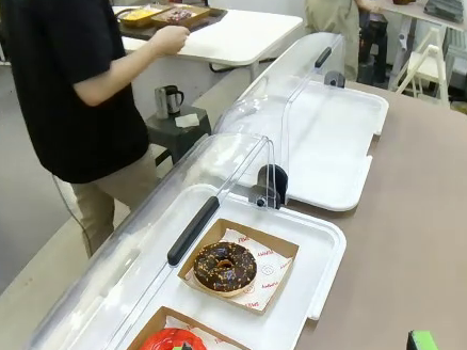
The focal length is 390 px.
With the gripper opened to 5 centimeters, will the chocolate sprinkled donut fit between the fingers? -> no
